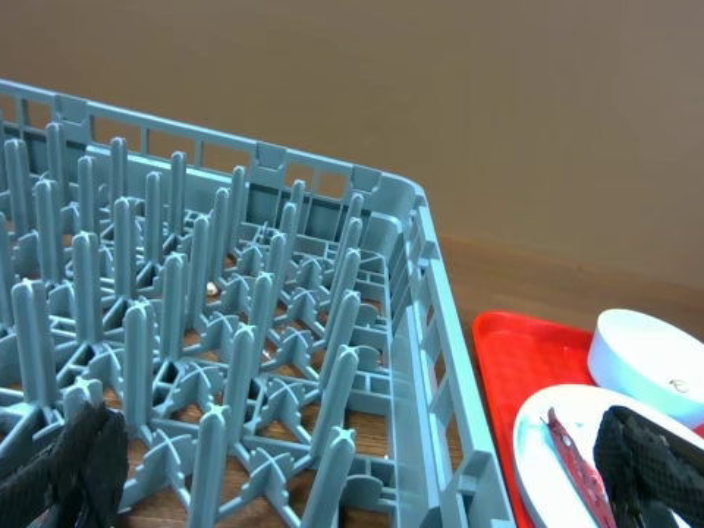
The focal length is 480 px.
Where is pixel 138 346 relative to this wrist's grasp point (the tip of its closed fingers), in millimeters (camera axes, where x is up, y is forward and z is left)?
(-7, 141, 106)

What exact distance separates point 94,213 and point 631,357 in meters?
0.501

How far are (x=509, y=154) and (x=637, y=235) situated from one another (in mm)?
223

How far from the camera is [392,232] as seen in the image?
1.570 ft

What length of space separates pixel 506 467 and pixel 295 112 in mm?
442

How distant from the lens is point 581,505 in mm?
299

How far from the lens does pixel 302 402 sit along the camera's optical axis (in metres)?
0.300

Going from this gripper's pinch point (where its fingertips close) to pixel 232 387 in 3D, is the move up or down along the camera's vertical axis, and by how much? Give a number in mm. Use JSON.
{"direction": "down", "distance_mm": 31}

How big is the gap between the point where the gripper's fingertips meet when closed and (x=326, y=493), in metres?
0.122

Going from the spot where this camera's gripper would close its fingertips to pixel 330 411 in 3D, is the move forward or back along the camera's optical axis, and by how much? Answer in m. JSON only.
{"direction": "forward", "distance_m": 0.156}

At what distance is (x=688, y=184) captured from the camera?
60.2 centimetres

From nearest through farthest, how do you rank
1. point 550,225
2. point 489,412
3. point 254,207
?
point 489,412 → point 254,207 → point 550,225

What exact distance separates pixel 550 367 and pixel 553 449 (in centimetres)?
10.8

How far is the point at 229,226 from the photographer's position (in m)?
0.438

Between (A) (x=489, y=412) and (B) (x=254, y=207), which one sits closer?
(A) (x=489, y=412)

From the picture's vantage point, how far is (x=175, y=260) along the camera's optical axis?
27.0 centimetres

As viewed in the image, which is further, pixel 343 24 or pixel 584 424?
pixel 343 24

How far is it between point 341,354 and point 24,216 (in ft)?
1.017

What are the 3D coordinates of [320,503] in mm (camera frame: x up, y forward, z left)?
(-104, 205, 14)

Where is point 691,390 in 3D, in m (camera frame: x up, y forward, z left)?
(-0.112, 0.408, -0.299)

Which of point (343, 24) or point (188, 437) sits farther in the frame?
point (343, 24)

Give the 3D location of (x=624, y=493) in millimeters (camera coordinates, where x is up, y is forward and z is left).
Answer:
(-42, 85, -50)

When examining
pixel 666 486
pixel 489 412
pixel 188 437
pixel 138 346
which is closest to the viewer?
pixel 666 486

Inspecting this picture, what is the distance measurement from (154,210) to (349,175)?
182mm

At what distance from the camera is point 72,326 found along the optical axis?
0.313m

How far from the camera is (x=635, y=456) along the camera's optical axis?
81mm

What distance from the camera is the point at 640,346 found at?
0.450 m
